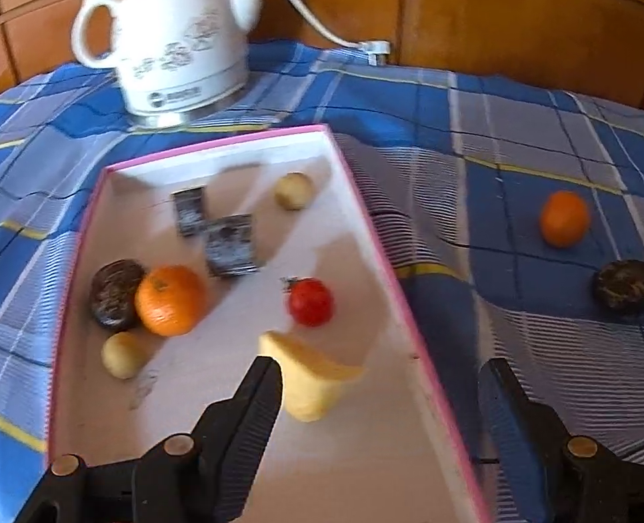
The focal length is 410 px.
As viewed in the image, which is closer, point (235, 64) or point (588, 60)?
point (235, 64)

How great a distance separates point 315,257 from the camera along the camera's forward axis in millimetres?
260

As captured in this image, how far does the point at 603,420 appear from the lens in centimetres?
17.6

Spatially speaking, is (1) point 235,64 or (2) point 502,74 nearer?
(1) point 235,64

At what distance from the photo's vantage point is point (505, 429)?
0.273 ft

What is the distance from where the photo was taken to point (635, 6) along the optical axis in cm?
35.3

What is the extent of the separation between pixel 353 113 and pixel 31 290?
1.071ft

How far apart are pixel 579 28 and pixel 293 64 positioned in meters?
0.400

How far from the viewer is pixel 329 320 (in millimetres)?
227

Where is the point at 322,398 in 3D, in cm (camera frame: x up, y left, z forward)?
(-5.8, 0.1, 16.7)

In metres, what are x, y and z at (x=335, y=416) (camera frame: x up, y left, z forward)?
(-0.075, -0.005, 0.190)

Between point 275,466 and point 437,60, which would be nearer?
point 275,466

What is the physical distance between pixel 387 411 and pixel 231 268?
118 mm

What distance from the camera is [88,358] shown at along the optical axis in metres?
0.212

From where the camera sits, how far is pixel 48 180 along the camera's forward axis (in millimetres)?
352

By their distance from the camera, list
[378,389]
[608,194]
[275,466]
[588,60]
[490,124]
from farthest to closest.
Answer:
[588,60] > [490,124] > [608,194] > [378,389] > [275,466]

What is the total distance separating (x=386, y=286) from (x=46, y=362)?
8.51 inches

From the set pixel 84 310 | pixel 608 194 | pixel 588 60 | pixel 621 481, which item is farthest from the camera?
pixel 588 60

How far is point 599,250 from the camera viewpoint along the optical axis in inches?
10.47

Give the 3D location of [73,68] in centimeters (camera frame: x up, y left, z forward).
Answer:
(33.4, 45.7, 57.1)

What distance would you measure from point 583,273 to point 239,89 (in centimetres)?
39.1

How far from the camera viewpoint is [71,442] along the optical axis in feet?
0.551

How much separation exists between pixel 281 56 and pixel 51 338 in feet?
1.501
